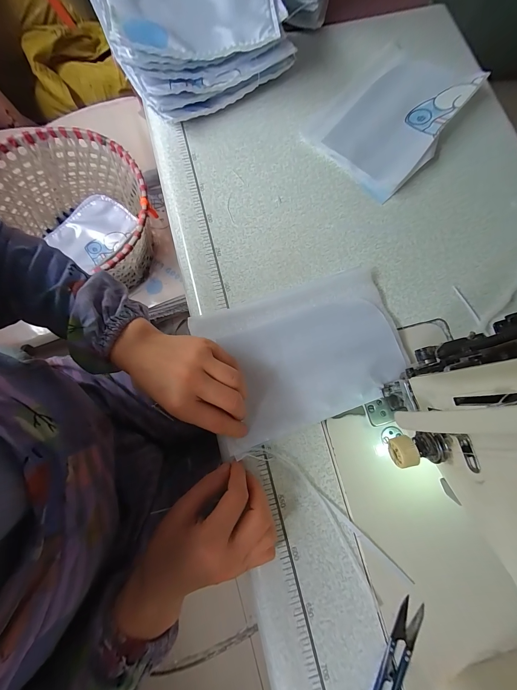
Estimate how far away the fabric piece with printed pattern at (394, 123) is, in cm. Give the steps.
Endpoints: (483, 71), (377, 201)
Actual size ≈ 23.6 cm
Size in pixels = √((483 − 377)² + (201 − 71)²) = 168 px
Focal length ≈ 280 px
Depth = focal length × actual size ÷ size in pixels = 280 × 23.6 ÷ 168 = 39.3 cm
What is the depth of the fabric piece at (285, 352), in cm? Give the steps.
Endpoints: (189, 332), (373, 277)
Actual size ≈ 22.0 cm
Size in pixels = √((373 − 189)² + (332 − 277)²) = 192 px
Depth = focal length × actual size ÷ size in pixels = 280 × 22.0 ÷ 192 = 32.1 cm
